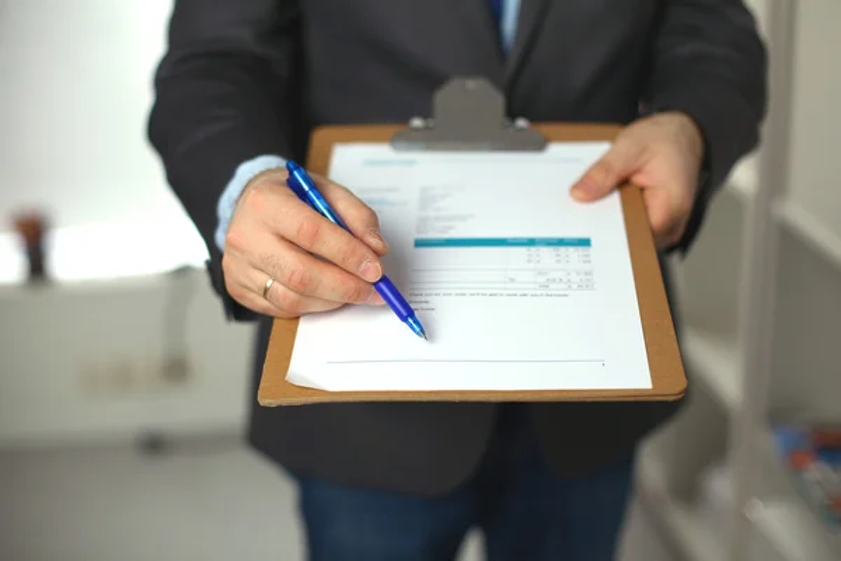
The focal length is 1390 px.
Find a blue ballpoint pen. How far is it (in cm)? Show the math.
Position in the image: (328, 213)
Endpoints: (286, 163), (425, 338)
Size in pixels = sqrt((425 - 286)**2 + (338 - 163)**2) = 223 px
Actual size ~ 12.9 cm
Depth = focal length * actual size / size in pixels = 1390 * 12.9 / 223 = 80.4 cm
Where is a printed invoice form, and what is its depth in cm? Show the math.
Position in the image: (484, 278)
Endpoints: (302, 320), (630, 269)
Size in pixels = sqrt((630 - 302)**2 + (320 - 269)**2) = 332 px
Actual size ~ 20.0 cm
Depth = focal length * actual size / size in pixels = 1390 * 20.0 / 332 = 83.7 cm
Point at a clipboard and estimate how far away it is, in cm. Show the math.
Position in the image: (492, 132)
Endpoints: (307, 166), (660, 279)
Size in pixels = sqrt((660 - 307)**2 + (279 - 166)**2) = 371 px
Actual size ~ 24.6 cm
Depth = focal length * actual size / size in pixels = 1390 * 24.6 / 371 = 92.2 cm
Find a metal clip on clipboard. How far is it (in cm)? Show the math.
Position in the image: (468, 122)
Endpoints: (397, 132), (545, 139)
Size in pixels = sqrt((545 - 397)**2 + (139 - 132)**2) = 148 px
Actual size ~ 9.9 cm
Depth = focal length * actual size / size in pixels = 1390 * 9.9 / 148 = 93.0 cm
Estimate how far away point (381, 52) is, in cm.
96.3
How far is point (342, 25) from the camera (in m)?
0.957
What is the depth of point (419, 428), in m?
0.979
